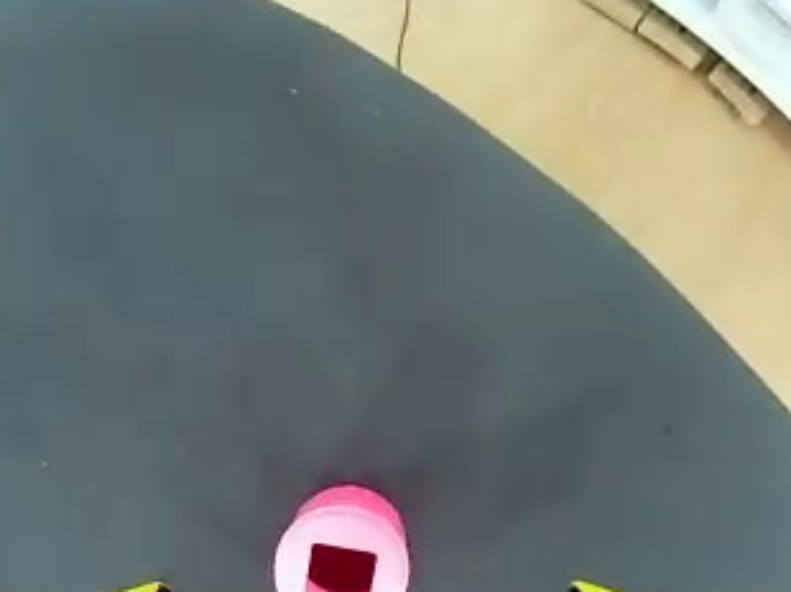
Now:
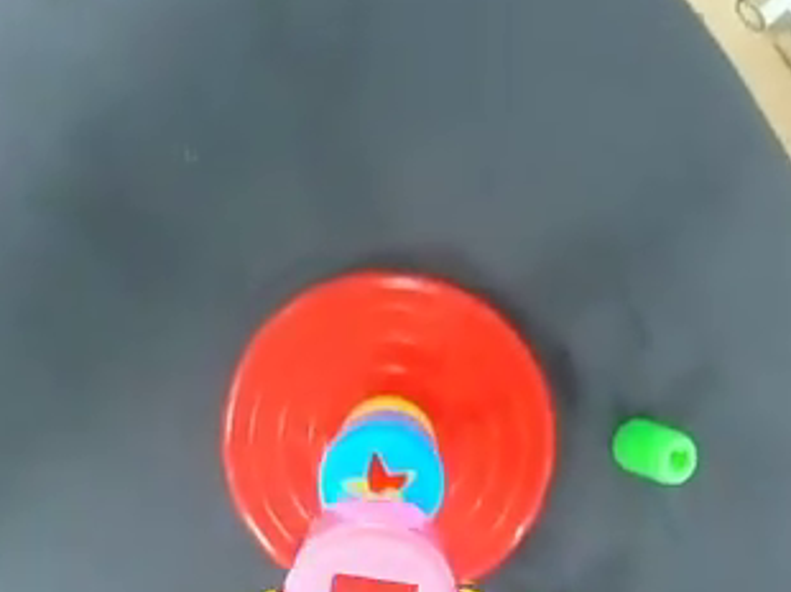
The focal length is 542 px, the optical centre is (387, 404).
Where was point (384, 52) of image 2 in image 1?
out of view
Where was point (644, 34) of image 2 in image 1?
[238, 128]
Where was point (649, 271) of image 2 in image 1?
hidden
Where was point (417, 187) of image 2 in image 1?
[9, 561]
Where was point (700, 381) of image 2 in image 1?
out of view
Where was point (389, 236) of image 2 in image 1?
out of view
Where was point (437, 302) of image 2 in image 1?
out of view
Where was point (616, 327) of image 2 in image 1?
out of view
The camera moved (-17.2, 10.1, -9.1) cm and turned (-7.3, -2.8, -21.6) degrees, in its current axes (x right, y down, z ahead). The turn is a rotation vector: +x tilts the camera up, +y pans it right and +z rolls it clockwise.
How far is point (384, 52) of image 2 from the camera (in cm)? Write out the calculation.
Same point in image 1: out of view, so can't triangulate
Depth by eye: about 27.3 cm
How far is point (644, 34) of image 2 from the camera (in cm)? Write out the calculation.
Same point in image 1: (238, 128)
Lens distortion: too large to triangulate
Depth by eye: about 26.7 cm
